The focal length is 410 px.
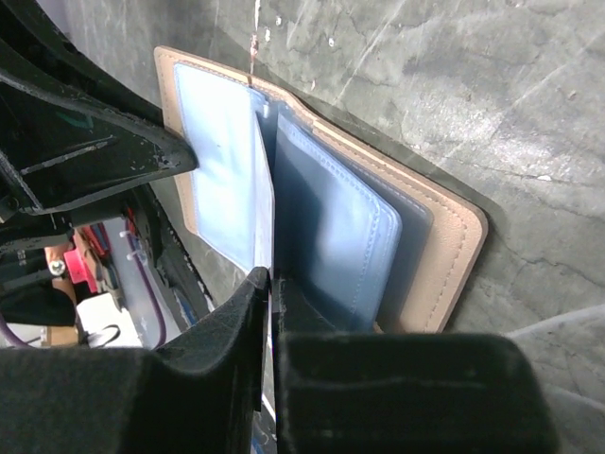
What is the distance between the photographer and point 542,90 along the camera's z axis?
74 millimetres

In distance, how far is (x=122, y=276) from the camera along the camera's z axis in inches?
30.00

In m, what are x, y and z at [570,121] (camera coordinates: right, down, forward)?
(0.046, -0.018, 0.072)

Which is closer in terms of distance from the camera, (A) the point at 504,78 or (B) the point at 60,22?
(A) the point at 504,78

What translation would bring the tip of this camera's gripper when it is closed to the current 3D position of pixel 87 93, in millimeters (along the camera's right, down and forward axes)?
(-93, -82, 44)

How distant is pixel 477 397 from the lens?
0.101ft

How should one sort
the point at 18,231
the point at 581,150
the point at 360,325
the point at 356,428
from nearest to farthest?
1. the point at 356,428
2. the point at 581,150
3. the point at 360,325
4. the point at 18,231

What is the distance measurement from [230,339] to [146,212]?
1.038 feet

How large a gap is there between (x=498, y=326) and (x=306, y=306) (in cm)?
4.5

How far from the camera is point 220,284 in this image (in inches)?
10.53

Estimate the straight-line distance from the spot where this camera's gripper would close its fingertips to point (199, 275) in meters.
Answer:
0.178

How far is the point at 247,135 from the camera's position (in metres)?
0.161

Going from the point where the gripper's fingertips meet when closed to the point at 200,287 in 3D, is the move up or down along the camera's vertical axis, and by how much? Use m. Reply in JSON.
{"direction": "down", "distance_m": 0.027}

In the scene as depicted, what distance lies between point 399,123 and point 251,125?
0.069m

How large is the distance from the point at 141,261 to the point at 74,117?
0.340m

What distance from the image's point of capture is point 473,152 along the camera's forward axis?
0.089 metres

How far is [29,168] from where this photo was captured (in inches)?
7.33

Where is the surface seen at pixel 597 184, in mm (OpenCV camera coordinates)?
(50, -7, 71)

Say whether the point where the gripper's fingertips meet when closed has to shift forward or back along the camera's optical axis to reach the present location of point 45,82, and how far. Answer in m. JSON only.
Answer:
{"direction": "forward", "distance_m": 0.024}

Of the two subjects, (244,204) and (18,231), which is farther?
(18,231)

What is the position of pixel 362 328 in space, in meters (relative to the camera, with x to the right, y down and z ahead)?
(0.018, 0.031, 0.125)

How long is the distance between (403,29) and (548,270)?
0.202 feet

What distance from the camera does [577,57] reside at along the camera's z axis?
6.9cm

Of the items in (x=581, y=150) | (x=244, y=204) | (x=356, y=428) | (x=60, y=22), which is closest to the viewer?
(x=356, y=428)

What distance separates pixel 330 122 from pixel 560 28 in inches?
2.66

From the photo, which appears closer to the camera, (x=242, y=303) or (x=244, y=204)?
(x=242, y=303)

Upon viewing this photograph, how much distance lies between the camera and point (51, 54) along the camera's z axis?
0.187 metres
